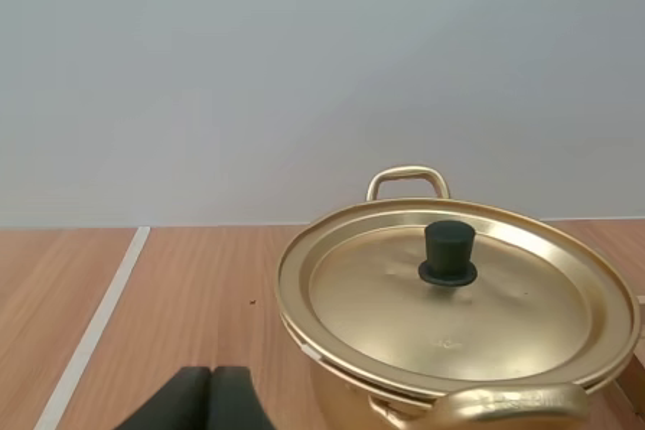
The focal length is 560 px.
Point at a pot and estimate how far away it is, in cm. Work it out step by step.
Position in the image: (461, 329)
Edge pixels: (284, 255), (588, 406)
Span in the image = √((588 - 284)² + (406 - 255)²) = 339 px
Actual span ≈ 15.8 cm
Distance = focal length × actual span / span in the image = 560 × 15.8 / 339 = 26.1 cm
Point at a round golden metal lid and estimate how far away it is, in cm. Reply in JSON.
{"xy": [544, 315], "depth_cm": 24.0}
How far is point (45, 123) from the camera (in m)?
0.453
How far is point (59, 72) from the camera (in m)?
0.430
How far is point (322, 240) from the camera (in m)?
0.310
